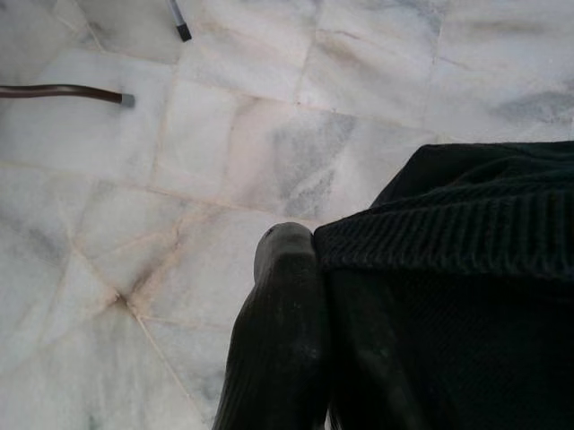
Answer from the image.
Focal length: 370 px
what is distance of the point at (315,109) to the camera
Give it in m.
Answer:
About 0.769 meters from the camera.
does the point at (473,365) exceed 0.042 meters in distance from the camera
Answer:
yep
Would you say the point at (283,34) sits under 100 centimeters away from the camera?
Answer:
yep
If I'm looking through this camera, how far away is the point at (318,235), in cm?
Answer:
About 7.9 centimeters.
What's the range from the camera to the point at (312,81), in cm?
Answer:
It's about 78.5 centimeters away.
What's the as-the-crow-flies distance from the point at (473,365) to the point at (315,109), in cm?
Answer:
About 73.2 centimeters apart.
